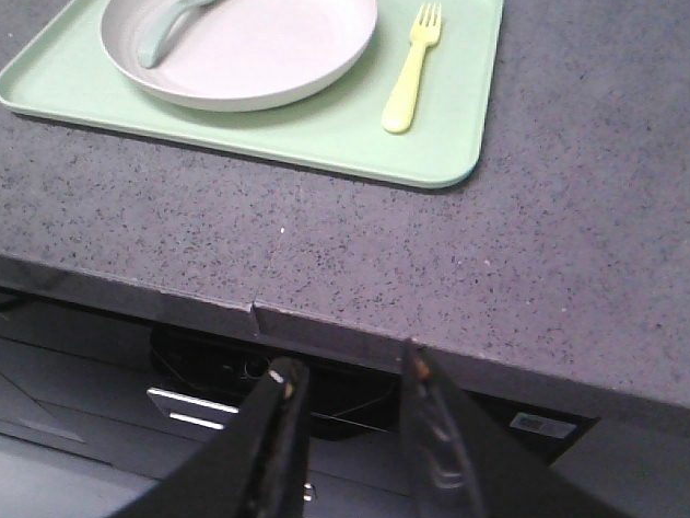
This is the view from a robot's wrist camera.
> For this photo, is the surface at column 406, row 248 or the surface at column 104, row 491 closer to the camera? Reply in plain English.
The surface at column 406, row 248 is closer to the camera.
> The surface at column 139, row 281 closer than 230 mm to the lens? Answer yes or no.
No.
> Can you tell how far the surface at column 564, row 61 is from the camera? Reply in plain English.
448 mm or so.
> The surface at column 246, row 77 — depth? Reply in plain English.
Somewhere near 431 mm.
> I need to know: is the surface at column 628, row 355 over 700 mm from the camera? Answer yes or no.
No.
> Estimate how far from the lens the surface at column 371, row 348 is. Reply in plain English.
About 322 mm from the camera.
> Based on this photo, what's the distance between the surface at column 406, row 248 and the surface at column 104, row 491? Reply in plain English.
It comes to 971 mm.
